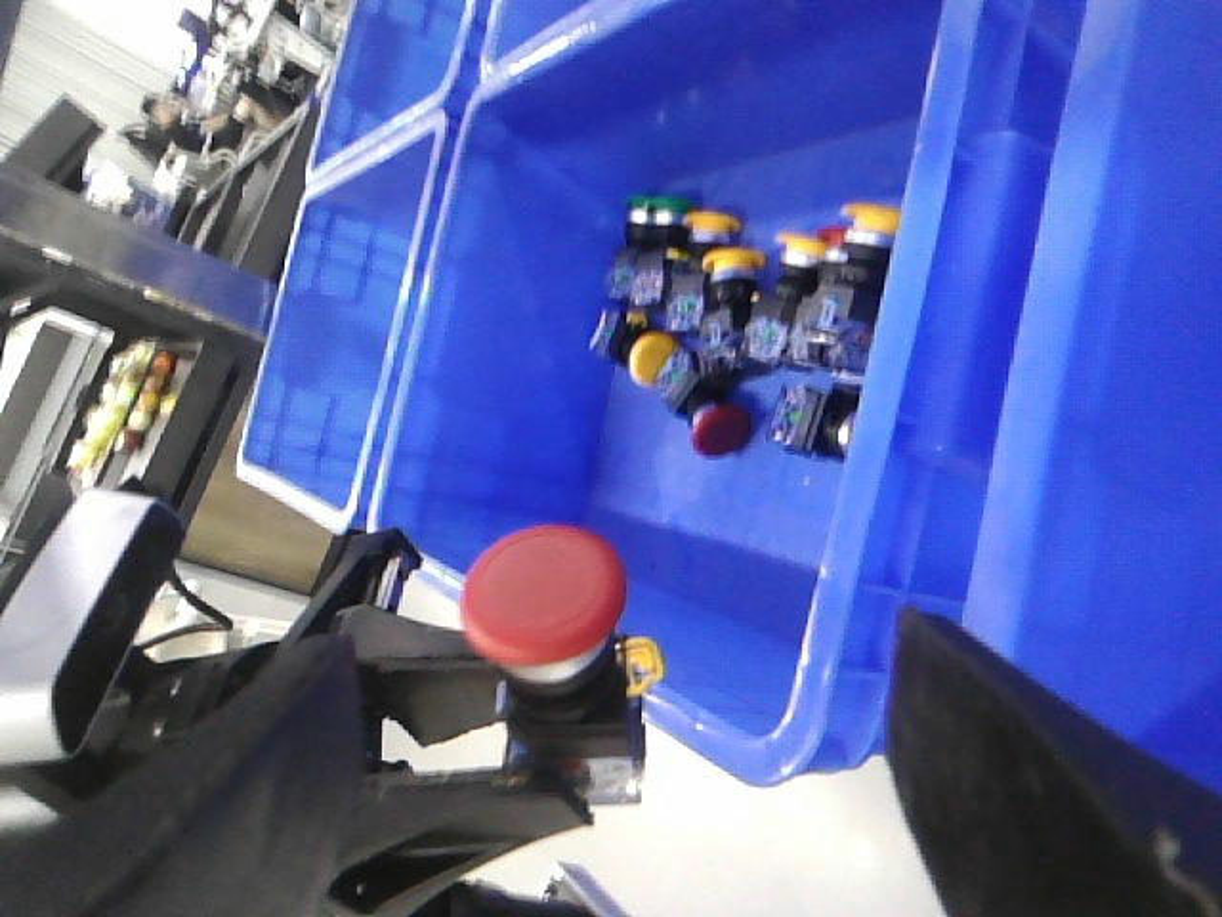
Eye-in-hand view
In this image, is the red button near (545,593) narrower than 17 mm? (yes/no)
No
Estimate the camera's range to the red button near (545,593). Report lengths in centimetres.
About 20.2 cm from the camera.
